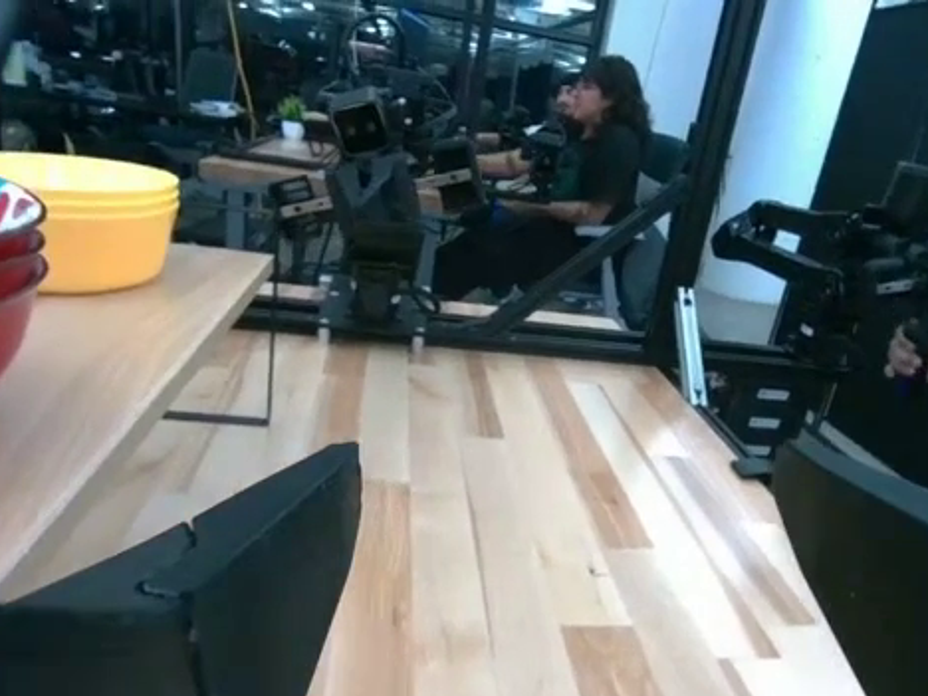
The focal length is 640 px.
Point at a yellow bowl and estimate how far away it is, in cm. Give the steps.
Pixel: (106, 248)
Endpoints: (106, 216), (112, 289)
Apparent size = sqrt((112 - 106)**2 + (289 - 216)**2) = 73 px
Actual size ~ 4.1 cm
Distance from the camera = focal length * actual size / apparent size = 640 * 4.1 / 73 = 35.9 cm
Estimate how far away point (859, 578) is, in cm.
8.6
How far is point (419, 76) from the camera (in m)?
0.61
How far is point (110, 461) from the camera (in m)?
0.22
